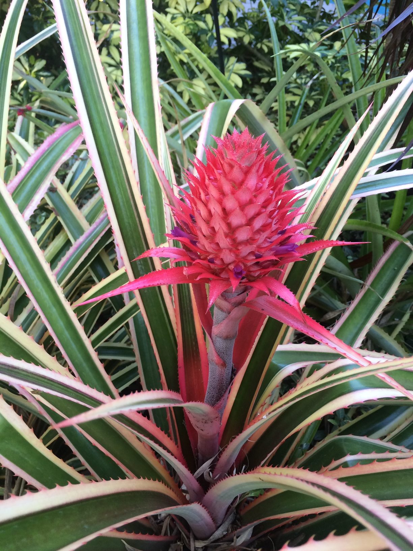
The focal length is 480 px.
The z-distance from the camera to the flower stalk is 354 mm.
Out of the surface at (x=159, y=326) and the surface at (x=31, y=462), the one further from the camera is the surface at (x=159, y=326).
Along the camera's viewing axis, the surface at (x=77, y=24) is 435 mm out.
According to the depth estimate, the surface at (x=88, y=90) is 441 mm from the camera.
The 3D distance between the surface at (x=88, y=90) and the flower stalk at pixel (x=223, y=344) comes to 268 mm.
